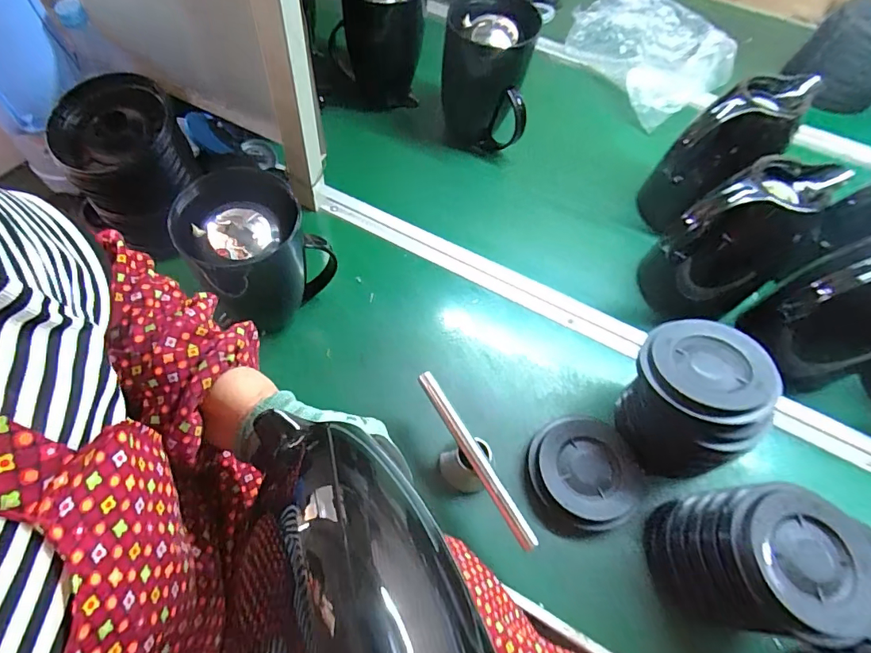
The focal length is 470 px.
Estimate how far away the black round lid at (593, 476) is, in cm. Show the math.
Edges: (526, 477), (645, 477)
Real size across the view ≈ 13.2 cm
Size in pixels = 645 - 526 = 119 px
Distance from the camera = focal length × real size / size in pixels = 470 × 13.2 / 119 = 52.1 cm
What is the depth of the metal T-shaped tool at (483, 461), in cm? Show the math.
Edges: (421, 373), (534, 547)
Real size across the view ≈ 22.4 cm
Size in pixels = √((534 - 421)² + (547 - 373)²) = 207 px
Distance from the camera = focal length × real size / size in pixels = 470 × 22.4 / 207 = 50.9 cm
